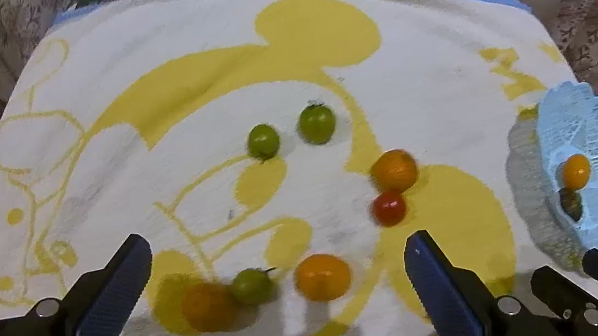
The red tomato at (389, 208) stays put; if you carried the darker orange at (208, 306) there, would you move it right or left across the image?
right
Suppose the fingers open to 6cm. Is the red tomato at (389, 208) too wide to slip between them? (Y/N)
N
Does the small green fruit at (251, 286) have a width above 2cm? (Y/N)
Y
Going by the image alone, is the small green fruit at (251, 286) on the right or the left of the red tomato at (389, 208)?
left
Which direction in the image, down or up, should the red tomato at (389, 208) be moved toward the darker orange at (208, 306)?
down
